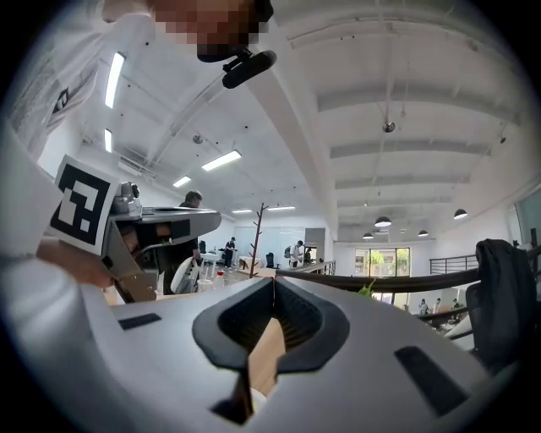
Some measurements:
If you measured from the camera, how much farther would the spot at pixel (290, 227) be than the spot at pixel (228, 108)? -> 3.90 m.
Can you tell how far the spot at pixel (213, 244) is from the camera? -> 6.14 m.
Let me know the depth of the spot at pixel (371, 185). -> 3.71 m.
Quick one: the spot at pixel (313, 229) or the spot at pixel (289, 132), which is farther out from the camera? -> The spot at pixel (313, 229).
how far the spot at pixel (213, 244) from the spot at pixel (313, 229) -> 5.00 m.
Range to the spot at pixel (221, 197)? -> 6.55 m.
